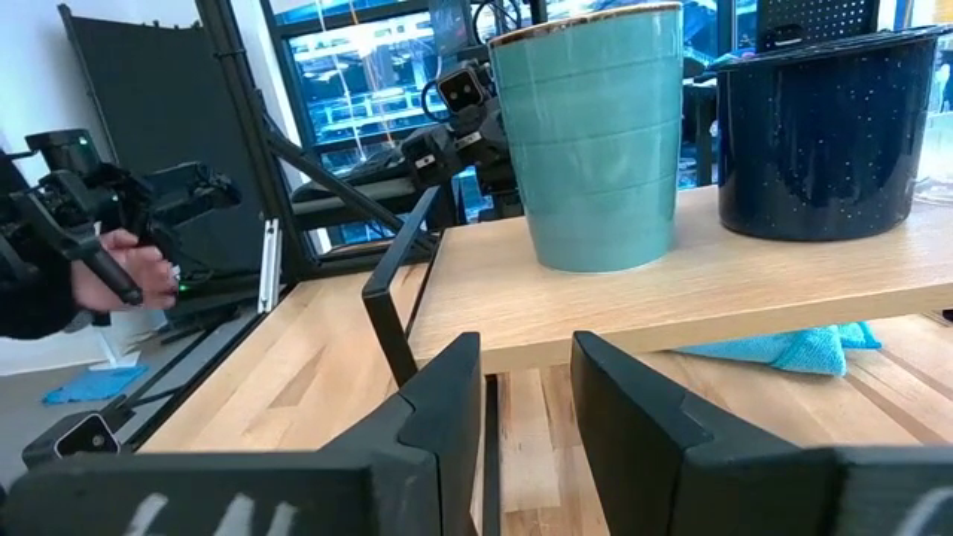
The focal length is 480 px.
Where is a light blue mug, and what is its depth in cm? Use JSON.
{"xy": [587, 69], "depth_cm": 20.4}
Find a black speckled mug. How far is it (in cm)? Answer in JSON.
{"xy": [822, 103], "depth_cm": 21.0}
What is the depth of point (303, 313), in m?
0.66
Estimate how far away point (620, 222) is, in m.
0.24
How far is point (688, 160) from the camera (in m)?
3.03
